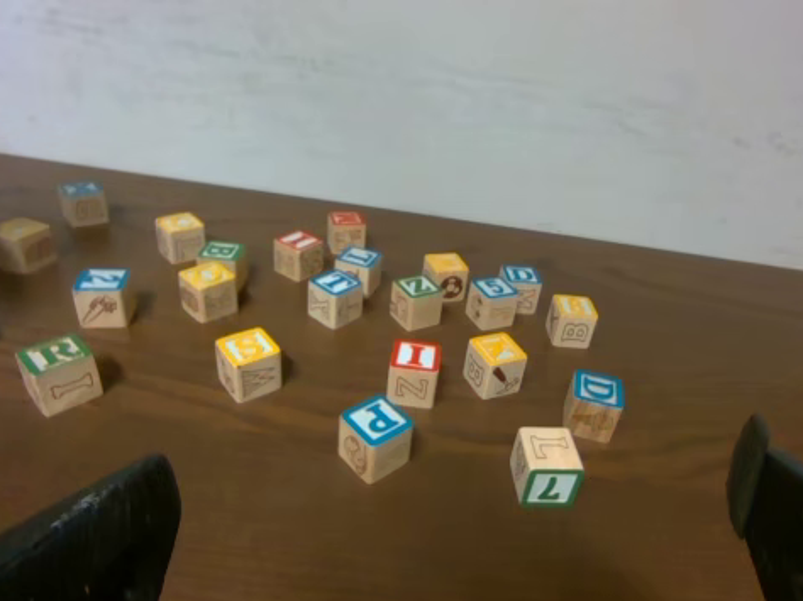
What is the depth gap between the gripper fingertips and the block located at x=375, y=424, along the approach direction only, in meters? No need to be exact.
0.17 meters
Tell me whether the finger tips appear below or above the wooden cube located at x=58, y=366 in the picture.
Below
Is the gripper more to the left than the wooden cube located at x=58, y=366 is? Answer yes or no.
No
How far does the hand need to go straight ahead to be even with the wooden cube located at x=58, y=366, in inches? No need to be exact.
7 inches
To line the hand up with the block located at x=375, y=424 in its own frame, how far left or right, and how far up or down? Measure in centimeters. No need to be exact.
4 centimeters to the left, 11 centimeters down
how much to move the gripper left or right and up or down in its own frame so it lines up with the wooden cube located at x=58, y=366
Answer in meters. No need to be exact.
0.21 meters to the left, 0.08 meters down
